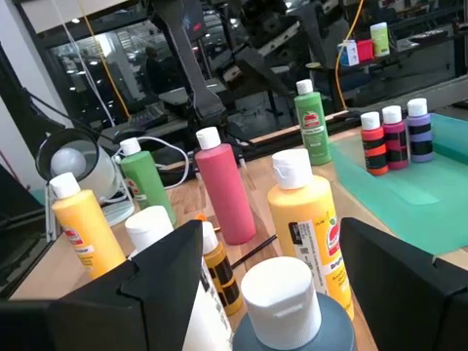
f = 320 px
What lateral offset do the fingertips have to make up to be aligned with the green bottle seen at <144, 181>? Left by 17.8 centimeters
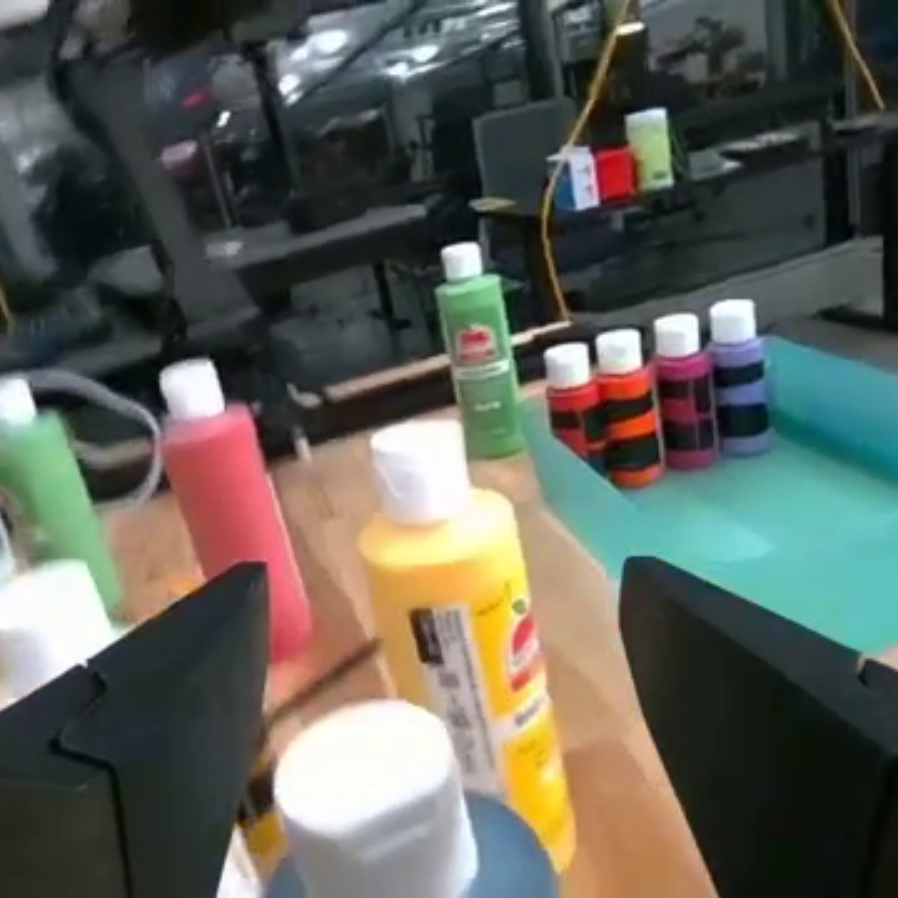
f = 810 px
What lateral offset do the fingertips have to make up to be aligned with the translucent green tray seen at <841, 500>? Right by 24.9 centimeters
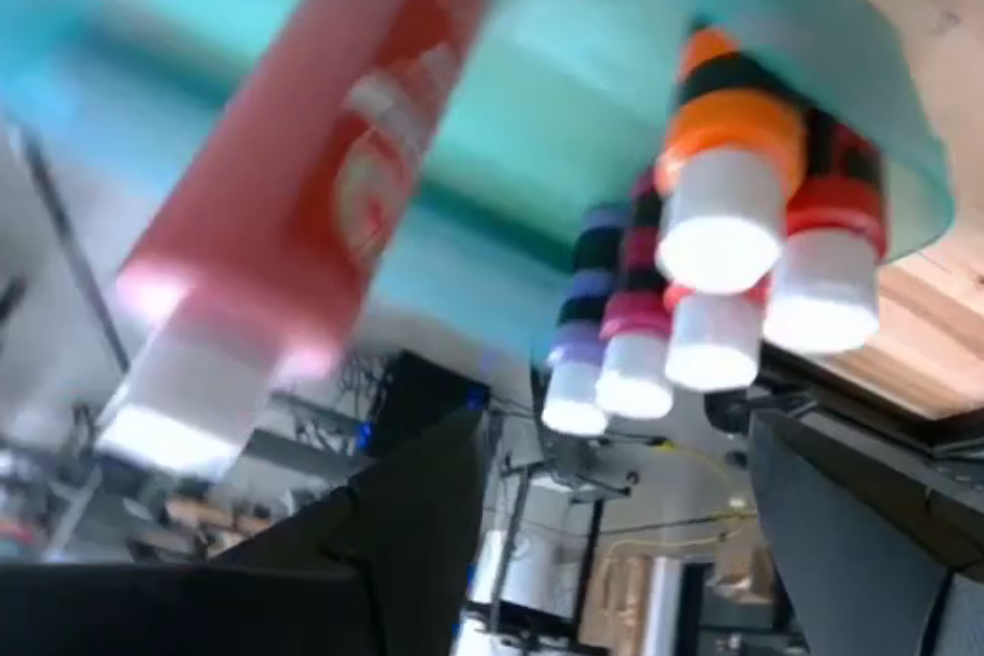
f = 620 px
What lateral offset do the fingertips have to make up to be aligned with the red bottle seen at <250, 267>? Left by 7.9 centimeters
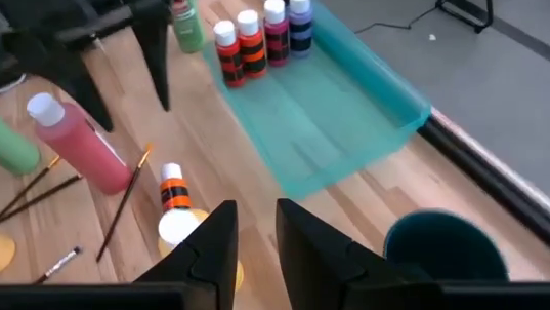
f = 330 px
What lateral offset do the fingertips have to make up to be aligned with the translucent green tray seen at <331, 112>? Right by 12.7 centimeters
